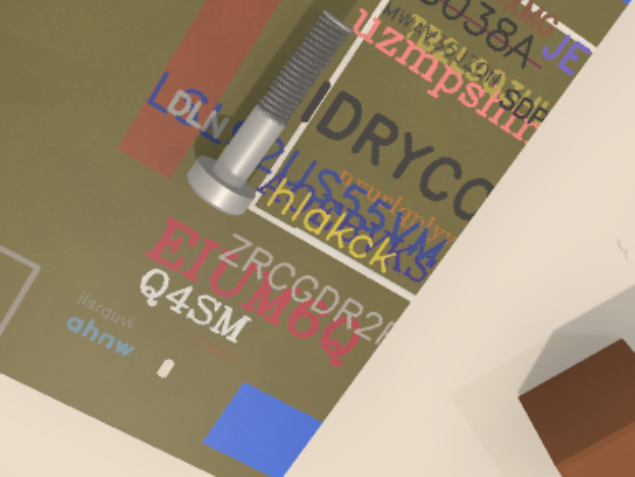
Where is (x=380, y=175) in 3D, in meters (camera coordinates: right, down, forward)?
(0.015, -0.015, 0.204)

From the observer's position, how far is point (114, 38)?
0.187 metres

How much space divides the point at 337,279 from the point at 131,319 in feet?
0.166

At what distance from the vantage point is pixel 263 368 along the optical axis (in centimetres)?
22.1

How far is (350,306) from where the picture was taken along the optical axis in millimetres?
217

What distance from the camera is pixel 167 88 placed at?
192mm

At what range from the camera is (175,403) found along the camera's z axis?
0.223 meters

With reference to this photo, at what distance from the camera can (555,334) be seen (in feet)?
0.871

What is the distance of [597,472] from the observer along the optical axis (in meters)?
0.241

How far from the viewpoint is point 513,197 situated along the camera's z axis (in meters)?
0.248

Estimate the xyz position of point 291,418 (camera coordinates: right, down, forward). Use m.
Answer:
(-0.007, 0.046, 0.227)

